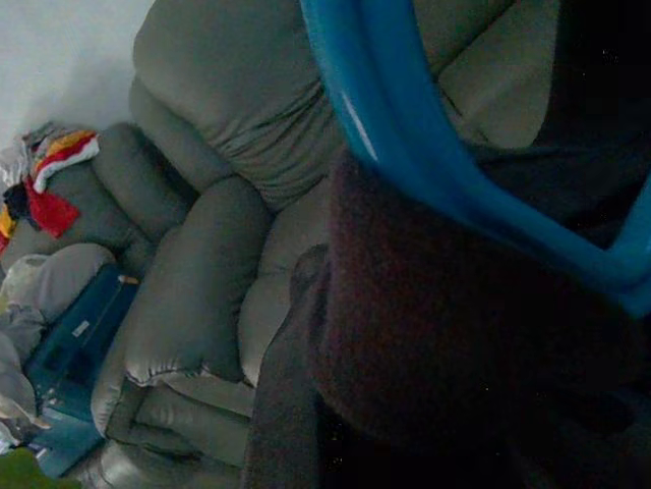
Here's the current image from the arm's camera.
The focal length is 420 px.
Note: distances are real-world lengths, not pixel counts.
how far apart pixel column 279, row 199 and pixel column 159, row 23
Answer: 50.0 cm.
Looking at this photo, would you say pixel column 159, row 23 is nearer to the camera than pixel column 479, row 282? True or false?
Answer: False.
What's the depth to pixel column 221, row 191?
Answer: 107.4 cm.
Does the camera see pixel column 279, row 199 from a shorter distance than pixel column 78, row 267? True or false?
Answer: True.
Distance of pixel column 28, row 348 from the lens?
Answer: 93.4 cm.
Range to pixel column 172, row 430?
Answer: 89.1 cm.
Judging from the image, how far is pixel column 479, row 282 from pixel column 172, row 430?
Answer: 98.8 cm.
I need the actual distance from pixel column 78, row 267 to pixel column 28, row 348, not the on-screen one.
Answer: 27.7 cm.
